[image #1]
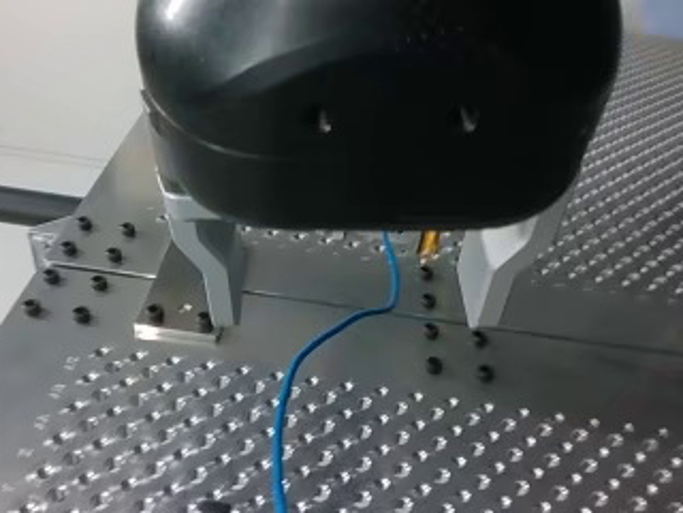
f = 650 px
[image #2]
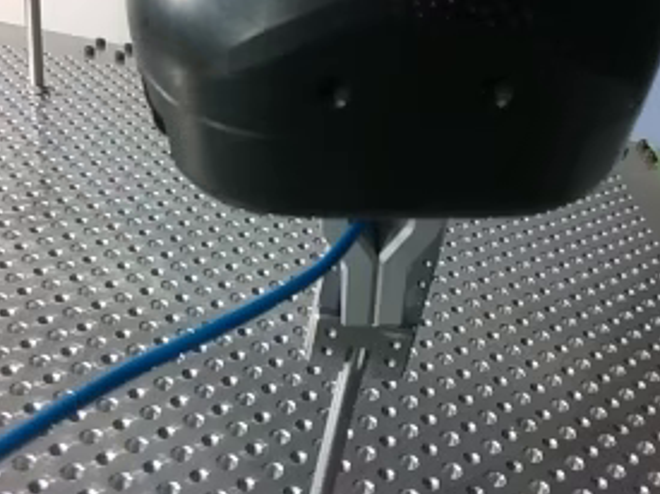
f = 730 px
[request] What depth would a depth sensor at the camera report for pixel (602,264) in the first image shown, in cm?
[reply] 50.5 cm.
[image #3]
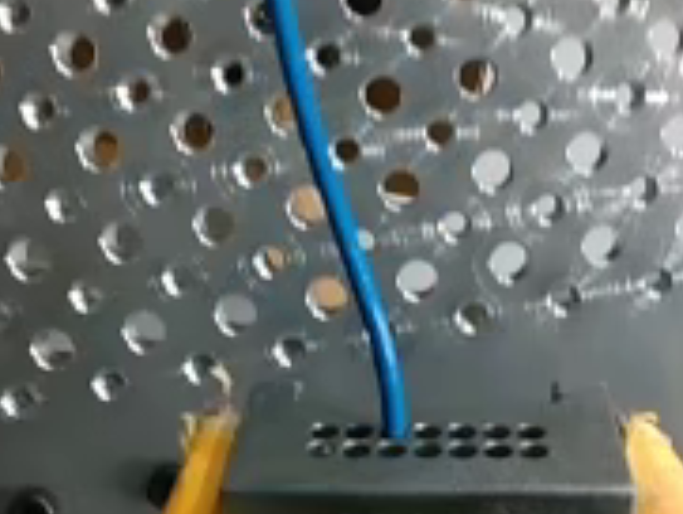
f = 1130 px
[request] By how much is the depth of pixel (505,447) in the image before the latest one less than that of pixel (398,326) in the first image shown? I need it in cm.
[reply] 6.6 cm.
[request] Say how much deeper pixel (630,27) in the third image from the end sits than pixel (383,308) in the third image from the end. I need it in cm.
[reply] 60.9 cm.
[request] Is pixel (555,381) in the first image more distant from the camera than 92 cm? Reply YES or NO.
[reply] NO.
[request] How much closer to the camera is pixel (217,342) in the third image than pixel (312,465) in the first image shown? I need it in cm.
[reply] 7.7 cm.
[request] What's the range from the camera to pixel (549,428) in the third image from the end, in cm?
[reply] 36.6 cm.
